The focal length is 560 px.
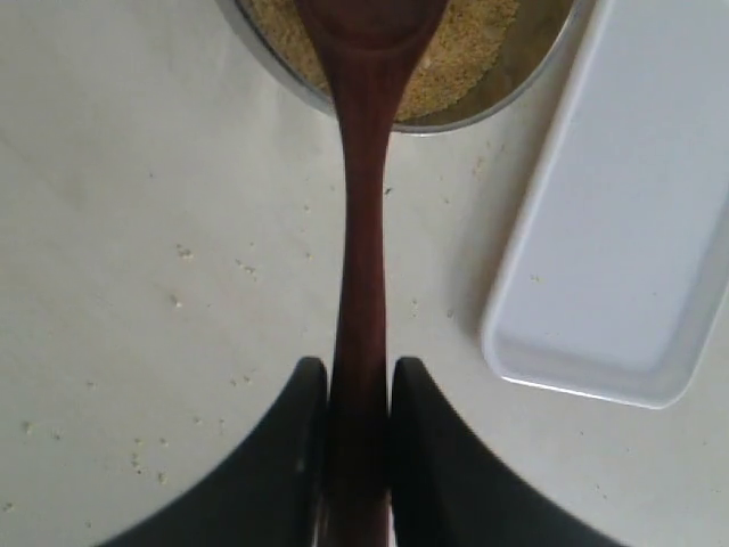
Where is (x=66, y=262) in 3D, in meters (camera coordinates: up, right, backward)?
(-0.005, -0.106, -0.203)

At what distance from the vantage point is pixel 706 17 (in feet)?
1.05

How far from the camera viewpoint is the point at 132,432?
22.9 centimetres

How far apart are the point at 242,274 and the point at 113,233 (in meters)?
0.05

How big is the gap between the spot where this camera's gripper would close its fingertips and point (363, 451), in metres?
0.02

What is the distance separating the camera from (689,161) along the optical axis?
0.34 meters

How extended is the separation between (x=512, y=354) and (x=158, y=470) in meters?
0.19

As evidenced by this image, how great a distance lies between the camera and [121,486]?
232 millimetres

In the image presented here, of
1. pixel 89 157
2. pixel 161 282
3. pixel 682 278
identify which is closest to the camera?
pixel 89 157

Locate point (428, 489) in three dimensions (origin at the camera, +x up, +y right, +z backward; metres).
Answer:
(-0.031, 0.009, -0.073)

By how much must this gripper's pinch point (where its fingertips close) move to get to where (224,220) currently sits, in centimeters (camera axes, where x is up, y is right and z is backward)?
(4.4, -5.4, -10.5)

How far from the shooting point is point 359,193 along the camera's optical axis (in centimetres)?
11.6

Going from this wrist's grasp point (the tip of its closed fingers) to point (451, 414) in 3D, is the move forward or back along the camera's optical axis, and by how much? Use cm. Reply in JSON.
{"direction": "back", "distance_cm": 2.7}

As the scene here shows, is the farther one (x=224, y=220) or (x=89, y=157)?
(x=224, y=220)

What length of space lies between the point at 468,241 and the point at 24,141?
0.19m

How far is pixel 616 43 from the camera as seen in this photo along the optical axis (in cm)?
29.4

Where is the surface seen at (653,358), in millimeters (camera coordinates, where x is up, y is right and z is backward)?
(-72, 193, -375)

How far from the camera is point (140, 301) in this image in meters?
0.22

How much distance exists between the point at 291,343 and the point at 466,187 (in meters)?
0.11

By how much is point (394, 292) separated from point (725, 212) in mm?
248

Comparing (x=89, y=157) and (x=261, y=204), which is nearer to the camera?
(x=89, y=157)

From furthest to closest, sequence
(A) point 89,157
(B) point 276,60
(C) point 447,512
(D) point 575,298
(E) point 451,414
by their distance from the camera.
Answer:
(D) point 575,298 > (A) point 89,157 > (B) point 276,60 > (E) point 451,414 > (C) point 447,512

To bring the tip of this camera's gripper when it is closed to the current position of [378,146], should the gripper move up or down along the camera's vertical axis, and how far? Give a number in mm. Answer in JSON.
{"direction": "up", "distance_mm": 54}

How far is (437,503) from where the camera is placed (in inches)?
2.70

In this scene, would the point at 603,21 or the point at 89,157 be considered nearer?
the point at 89,157

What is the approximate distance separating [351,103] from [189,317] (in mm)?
138

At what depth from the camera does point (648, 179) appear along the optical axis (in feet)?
1.09
